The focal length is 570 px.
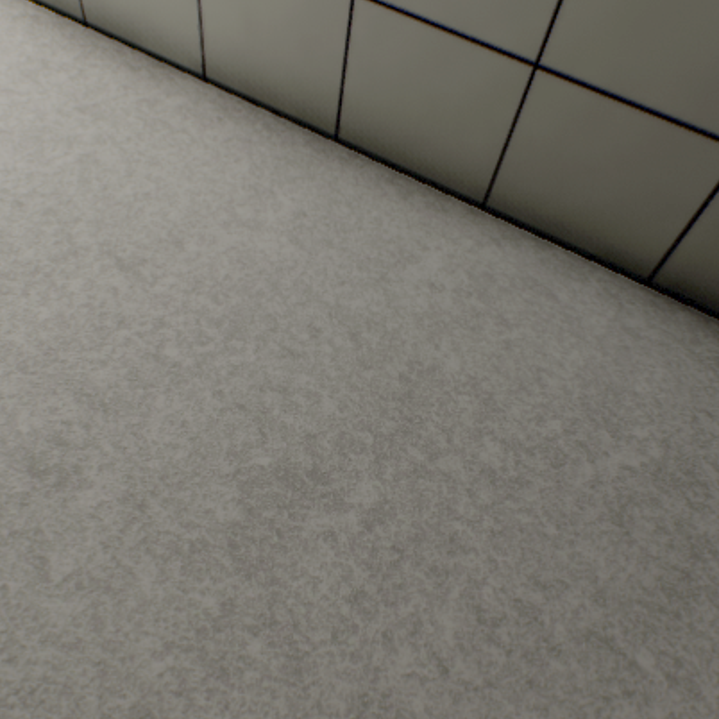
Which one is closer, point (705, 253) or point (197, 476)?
point (197, 476)

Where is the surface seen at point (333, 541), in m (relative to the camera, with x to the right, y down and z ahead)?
(-0.05, 0.34, 1.02)

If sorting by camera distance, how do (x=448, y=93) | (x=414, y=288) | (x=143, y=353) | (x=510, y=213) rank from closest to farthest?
1. (x=143, y=353)
2. (x=414, y=288)
3. (x=448, y=93)
4. (x=510, y=213)

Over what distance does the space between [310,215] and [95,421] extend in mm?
812

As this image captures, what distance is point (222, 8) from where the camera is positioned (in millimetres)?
1770

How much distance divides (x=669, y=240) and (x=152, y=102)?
5.06ft

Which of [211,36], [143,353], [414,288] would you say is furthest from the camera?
[211,36]

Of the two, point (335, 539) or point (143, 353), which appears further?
point (143, 353)

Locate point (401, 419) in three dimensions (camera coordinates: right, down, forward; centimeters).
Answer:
(9, 13, 122)

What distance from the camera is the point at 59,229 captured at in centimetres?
143

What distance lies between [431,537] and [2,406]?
869mm

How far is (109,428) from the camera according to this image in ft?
3.62

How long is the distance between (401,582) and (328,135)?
4.57 feet

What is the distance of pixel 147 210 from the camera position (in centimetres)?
153

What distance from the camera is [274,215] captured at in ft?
5.22

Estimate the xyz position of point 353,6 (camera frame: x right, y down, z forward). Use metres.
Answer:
(-0.02, -0.89, 1.58)

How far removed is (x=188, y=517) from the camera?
1.01 m

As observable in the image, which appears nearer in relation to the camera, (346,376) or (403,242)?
(346,376)

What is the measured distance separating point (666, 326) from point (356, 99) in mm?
1060

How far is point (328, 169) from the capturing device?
1.76m

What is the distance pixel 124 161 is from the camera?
1642 millimetres

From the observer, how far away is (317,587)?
961 mm

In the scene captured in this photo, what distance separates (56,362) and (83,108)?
3.18ft
